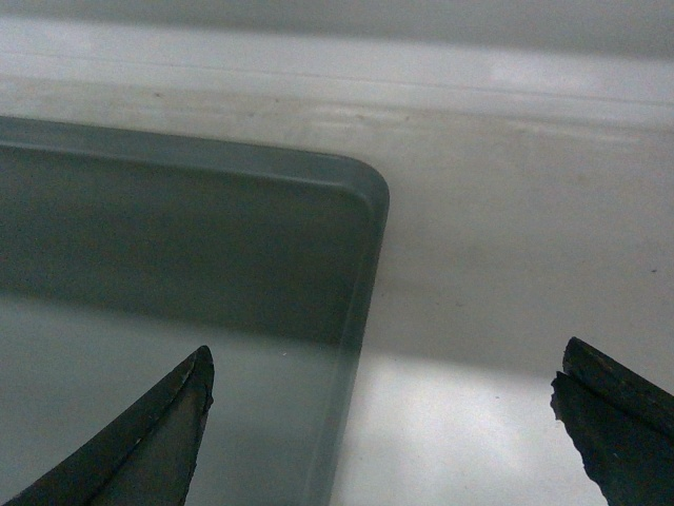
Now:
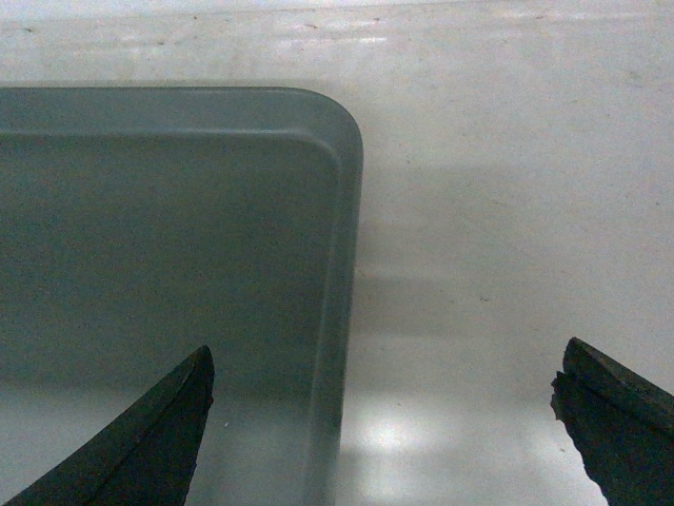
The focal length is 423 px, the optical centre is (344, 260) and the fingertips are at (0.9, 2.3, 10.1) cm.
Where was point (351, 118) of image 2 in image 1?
[384, 181]
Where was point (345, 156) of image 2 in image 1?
[376, 205]
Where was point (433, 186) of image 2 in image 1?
[433, 232]
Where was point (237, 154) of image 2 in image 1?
[298, 194]
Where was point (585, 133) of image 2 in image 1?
[540, 211]
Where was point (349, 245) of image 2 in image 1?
[373, 259]
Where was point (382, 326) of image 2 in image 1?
[391, 313]
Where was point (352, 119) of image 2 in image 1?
[384, 182]
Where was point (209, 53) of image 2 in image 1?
[285, 125]
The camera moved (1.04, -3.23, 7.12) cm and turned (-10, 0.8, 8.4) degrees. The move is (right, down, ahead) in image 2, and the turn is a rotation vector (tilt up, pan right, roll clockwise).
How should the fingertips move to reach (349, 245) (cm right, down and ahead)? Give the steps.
Match in image 1: (373, 259)
Lens distortion: small
Without the rotation = (373, 259) rotated by (10, -0.8, -8.4) degrees = (362, 181)
Disparity in y = 181 - 245 = -64 px
Pixels from centre = 181 - 260 = -79 px
Depth = (focal length * move down - pixels from centre * move ahead) / disparity = (423 * (-3.23) - (-79) * 7.12) / (-64) = (-1366.29 - (-562.48)) / (-64) = -803.81 / (-64) = 12.6 cm
Right of the camera = (x - centre x) * depth / focal length = (349 - 344) * 12.6 / 423 = 0.1 cm
Down from the camera = (y - centre y) * depth / focal length = (245 - 260) * 12.6 / 423 = -0.4 cm
Offset = (right, down, depth) - fingertips = (0.1, -0.4, 12.6) - (0.9, 2.3, 10.1) = (-0.8, -2.7, 2.5) cm
Is that point where the fingertips would close? no
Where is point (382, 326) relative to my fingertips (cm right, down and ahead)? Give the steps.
Match in image 1: (391, 313)
Lens distortion: small
Without the rotation = (391, 313) rotated by (10, -0.8, -8.4) degrees = (387, 232)
Disparity in y = 232 - 326 = -94 px
Pixels from centre = 232 - 260 = -28 px
Depth = (focal length * move down - pixels from centre * move ahead) / disparity = (423 * (-3.23) - (-28) * 7.12) / (-94) = (-1366.29 - (-199.36)) / (-94) = -1166.93 / (-94) = 12.4 cm
Right of the camera = (x - centre x) * depth / focal length = (382 - 344) * 12.4 / 423 = 1.1 cm
Down from the camera = (y - centre y) * depth / focal length = (326 - 260) * 12.4 / 423 = 1.9 cm
Offset = (right, down, depth) - fingertips = (1.1, 1.9, 12.4) - (0.9, 2.3, 10.1) = (0.2, -0.4, 2.3) cm
Is that point where the fingertips would close? no
